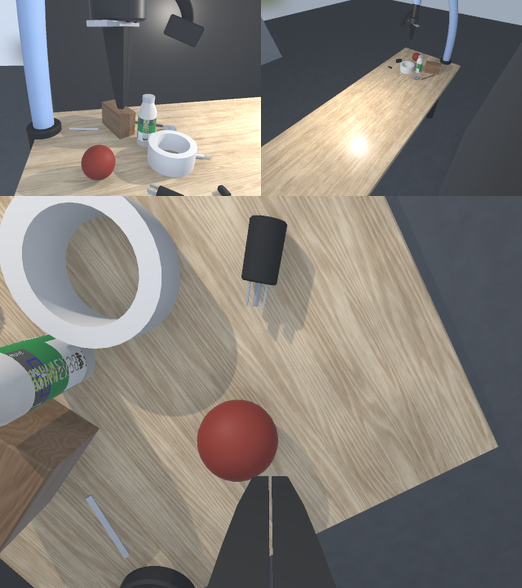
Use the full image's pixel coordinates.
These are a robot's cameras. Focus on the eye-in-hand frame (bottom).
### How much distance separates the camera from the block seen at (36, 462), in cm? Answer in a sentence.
The distance between the lens and the block seen at (36, 462) is 23.3 cm.

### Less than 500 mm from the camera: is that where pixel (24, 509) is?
yes

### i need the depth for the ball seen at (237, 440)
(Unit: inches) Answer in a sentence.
Measured from the camera, the ball seen at (237, 440) is 9.2 in away.

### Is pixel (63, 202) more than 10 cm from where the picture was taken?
yes

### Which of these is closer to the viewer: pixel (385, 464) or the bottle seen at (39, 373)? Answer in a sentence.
Measured from the camera, the closer of pixel (385, 464) and the bottle seen at (39, 373) is the bottle seen at (39, 373).

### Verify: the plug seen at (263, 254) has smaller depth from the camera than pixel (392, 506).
yes

